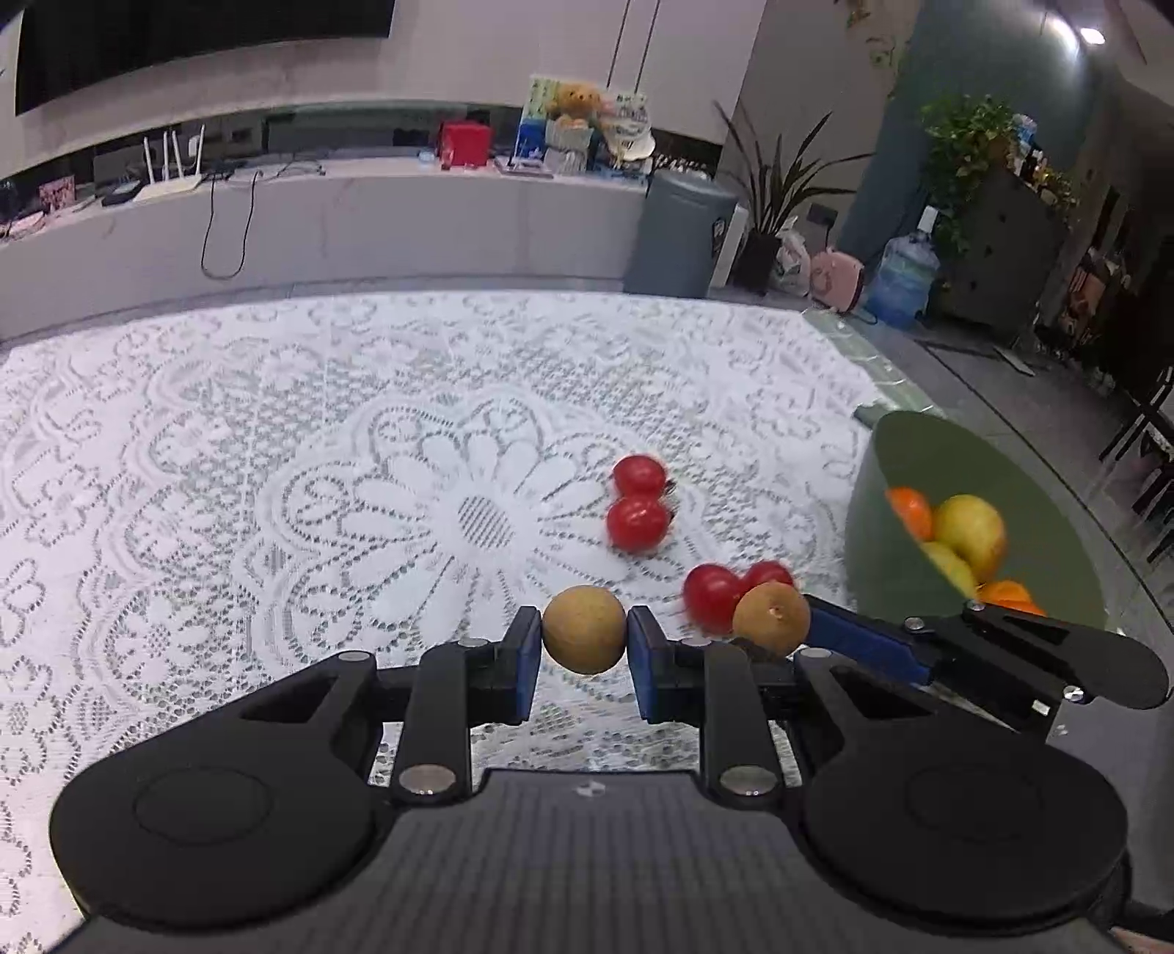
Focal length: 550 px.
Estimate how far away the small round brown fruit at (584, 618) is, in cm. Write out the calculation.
True span: about 2.5 cm
Edges: (584, 585), (584, 674)
Span in the image = 674 - 585 = 89 px
Depth = focal length * true span / span in the image = 550 * 2.5 / 89 = 15.4 cm
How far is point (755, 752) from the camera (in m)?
0.066
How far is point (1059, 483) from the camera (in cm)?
148.2
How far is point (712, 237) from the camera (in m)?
1.392
